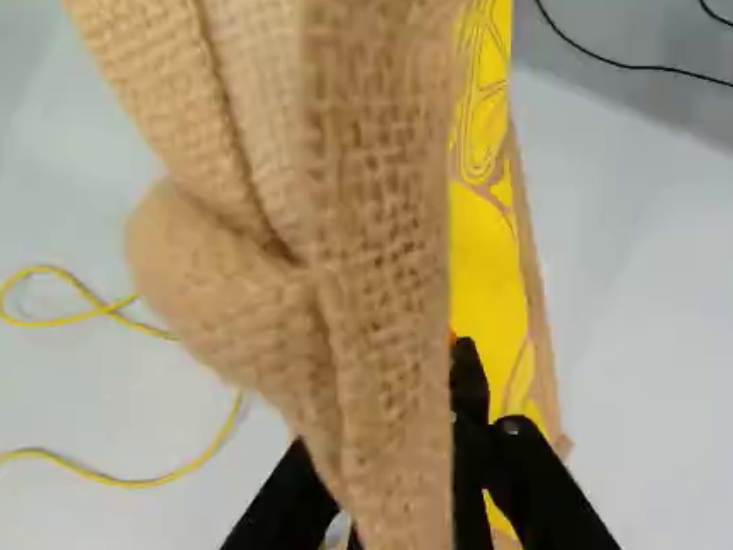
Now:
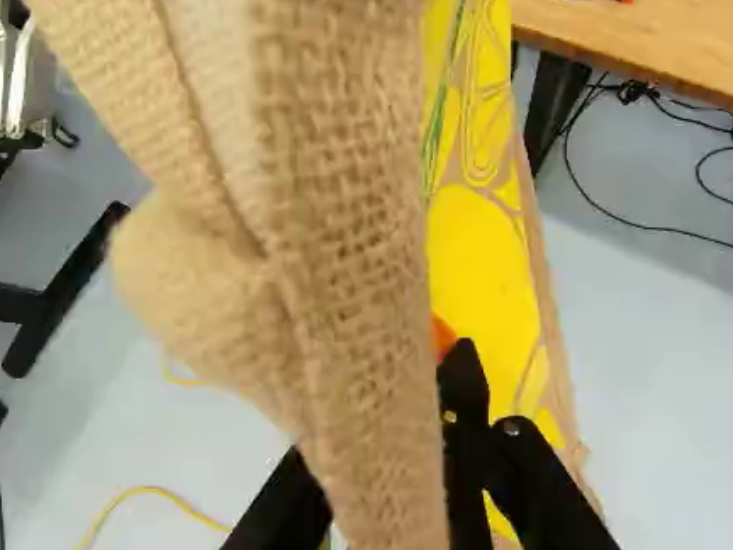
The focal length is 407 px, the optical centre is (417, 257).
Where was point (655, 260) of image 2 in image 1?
[639, 111]
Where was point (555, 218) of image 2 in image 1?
[513, 59]
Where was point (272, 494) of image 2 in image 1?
on the gripper
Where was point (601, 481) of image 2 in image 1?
[568, 380]
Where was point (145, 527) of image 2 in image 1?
[30, 494]
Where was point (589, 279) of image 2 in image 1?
[557, 141]
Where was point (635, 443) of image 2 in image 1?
[607, 335]
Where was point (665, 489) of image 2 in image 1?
[639, 381]
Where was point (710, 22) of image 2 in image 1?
out of view
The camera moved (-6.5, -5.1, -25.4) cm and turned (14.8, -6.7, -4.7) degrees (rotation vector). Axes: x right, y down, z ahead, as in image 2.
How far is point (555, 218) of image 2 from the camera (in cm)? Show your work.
Match in image 1: (513, 59)
Lens distortion: small
Without the rotation = (513, 59) rotated by (-14.8, 6.7, 4.7) degrees = (566, 182)
Disparity in y = 182 − 218 = -36 px
Pixels from centre = 182 − 257 = -75 px
Depth = (focal length × move down − pixels from centre × move ahead) / disparity = (407 × (-5.1) − (-75) × (-25.4)) / (-36) = (-2075.7 − 1905) / (-36) = -3980.7 / (-36) = 110.6 cm
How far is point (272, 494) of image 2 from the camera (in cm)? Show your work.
Match in image 1: it moves with the camera, so can't triangulate
Depth by eye ≈ 10.5 cm
